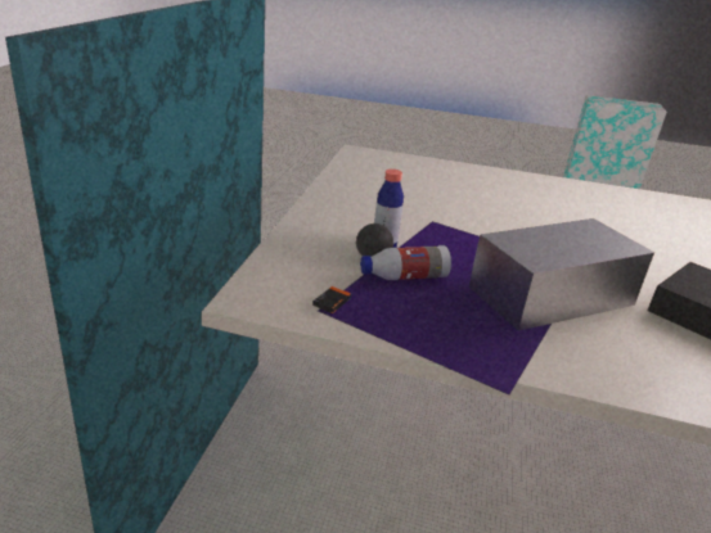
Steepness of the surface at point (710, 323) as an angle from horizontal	90 degrees
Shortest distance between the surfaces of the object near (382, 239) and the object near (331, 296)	10.7 cm
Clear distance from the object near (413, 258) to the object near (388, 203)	6.8 cm
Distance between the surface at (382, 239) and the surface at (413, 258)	6.9 cm
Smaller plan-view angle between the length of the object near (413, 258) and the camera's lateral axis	14 degrees
